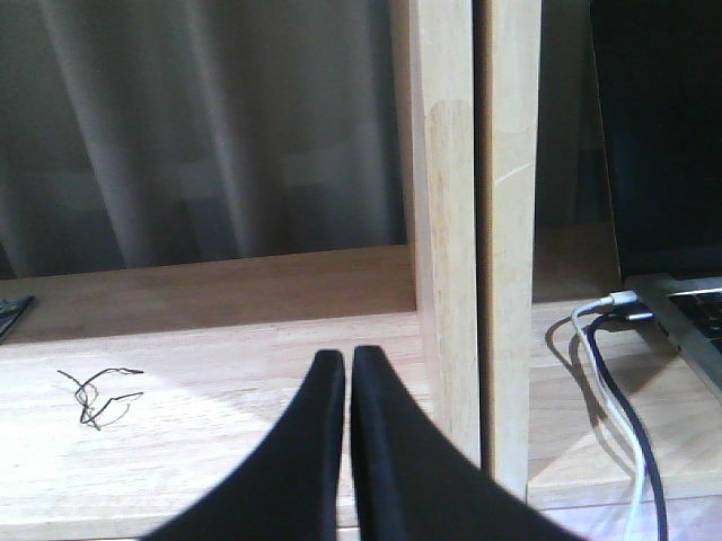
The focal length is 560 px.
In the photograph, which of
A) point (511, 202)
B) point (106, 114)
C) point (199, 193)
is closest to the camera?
point (511, 202)

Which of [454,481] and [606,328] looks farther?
[606,328]

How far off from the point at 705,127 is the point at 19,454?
0.528 metres

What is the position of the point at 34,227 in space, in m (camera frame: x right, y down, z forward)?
(-0.359, -0.024, 0.646)

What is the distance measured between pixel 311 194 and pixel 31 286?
30.5cm

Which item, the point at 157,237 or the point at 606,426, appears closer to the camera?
the point at 606,426

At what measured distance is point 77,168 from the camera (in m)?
0.616

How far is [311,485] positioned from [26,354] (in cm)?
46.9

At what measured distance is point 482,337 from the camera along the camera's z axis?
0.256 meters

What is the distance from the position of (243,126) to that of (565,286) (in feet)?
1.158

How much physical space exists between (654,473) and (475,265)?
158 mm

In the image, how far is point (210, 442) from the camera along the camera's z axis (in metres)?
0.342

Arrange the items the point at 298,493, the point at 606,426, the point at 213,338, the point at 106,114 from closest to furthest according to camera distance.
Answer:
the point at 298,493 → the point at 606,426 → the point at 213,338 → the point at 106,114

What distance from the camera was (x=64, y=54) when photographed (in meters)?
0.550

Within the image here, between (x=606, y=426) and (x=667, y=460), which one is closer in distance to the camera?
(x=667, y=460)

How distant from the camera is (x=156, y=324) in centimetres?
47.6

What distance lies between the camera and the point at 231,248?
64.3 centimetres

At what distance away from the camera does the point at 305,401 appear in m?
0.093

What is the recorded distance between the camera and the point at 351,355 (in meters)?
0.375

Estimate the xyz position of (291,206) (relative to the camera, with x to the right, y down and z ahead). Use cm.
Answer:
(-6.4, -4.6, 62.9)

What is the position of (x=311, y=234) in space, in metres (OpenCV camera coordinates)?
(-0.042, -0.015, 0.641)

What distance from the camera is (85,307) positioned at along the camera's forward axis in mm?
520

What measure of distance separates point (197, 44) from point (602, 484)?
0.497 metres
